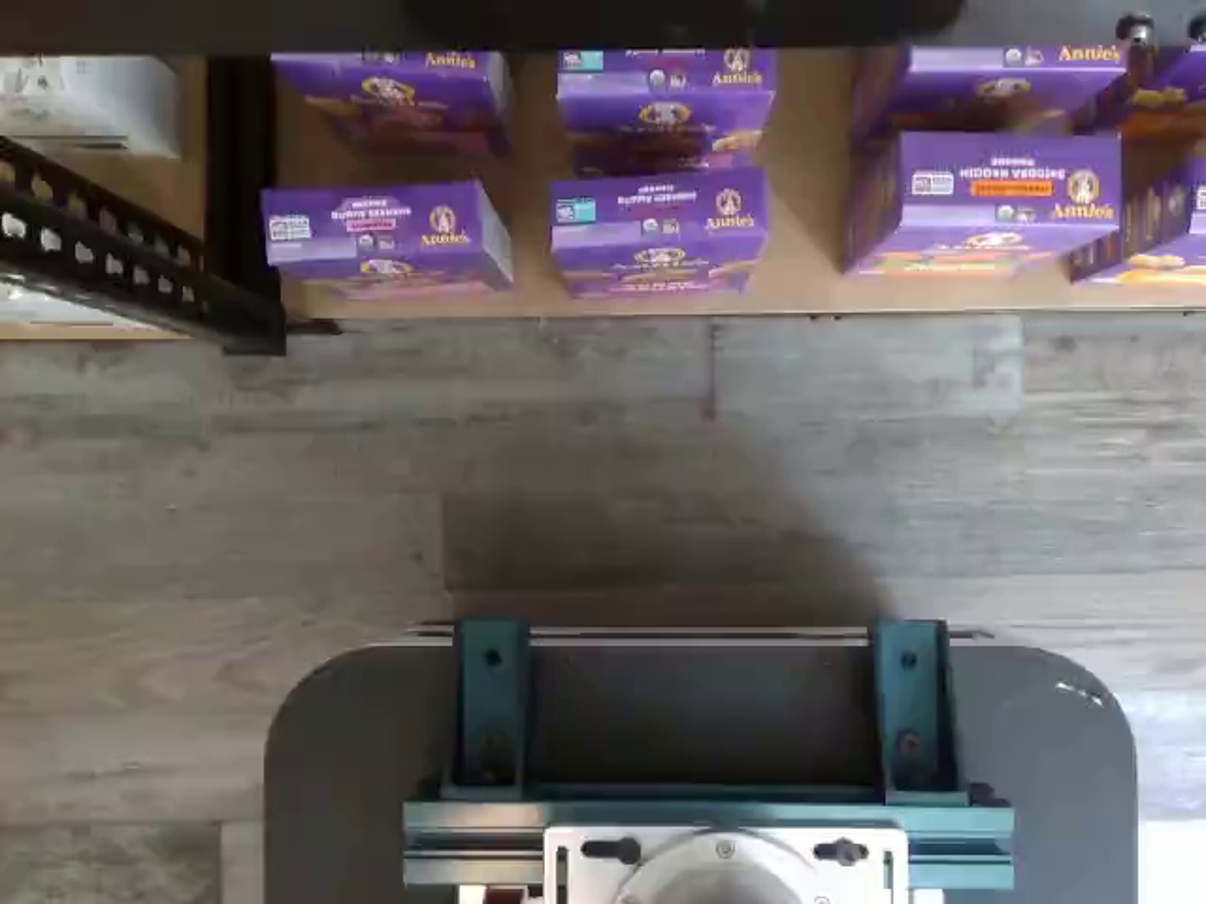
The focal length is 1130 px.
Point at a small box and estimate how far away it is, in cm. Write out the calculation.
Pixel: (688, 230)
Edges: (552, 237), (766, 228)
Apparent span = sqrt((766 - 552)^2 + (237 - 228)^2) = 214 px
True span: about 13.7 cm
Distance = focal length * true span / apparent span = 1130 * 13.7 / 214 = 72.3 cm
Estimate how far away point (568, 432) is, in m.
1.014
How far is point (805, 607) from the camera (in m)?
1.006
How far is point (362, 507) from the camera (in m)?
1.023
